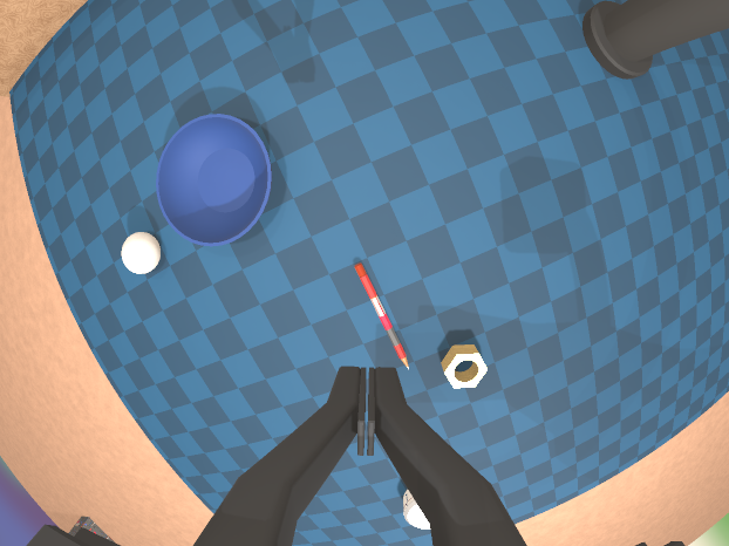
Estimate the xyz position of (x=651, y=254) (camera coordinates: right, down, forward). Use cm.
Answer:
(32.8, -2.1, 29.5)

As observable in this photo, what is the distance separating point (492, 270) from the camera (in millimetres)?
308

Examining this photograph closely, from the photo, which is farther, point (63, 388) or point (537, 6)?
point (63, 388)

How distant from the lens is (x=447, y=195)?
294 millimetres

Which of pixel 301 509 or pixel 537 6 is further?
pixel 537 6

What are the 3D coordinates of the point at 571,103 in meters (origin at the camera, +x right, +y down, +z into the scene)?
(0.203, -0.166, 0.265)

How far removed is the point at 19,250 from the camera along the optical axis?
113.1 cm

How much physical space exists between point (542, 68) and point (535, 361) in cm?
30.2

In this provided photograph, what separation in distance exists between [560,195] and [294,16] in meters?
0.307

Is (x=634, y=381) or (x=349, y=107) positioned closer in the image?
(x=349, y=107)

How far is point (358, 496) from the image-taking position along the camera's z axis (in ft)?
1.271

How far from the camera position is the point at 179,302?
1.084ft

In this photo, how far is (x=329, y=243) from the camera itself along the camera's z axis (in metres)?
0.309

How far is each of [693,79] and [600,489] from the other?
6.697 ft

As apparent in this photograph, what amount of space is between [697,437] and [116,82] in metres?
2.904

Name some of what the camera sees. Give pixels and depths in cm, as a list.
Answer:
- pencil (381,313): 31.6 cm
- ball (141,252): 28.0 cm
- bowl (213,179): 29.4 cm
- nut (467,375): 32.6 cm

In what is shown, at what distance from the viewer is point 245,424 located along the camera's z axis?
0.365m

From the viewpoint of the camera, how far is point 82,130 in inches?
11.27
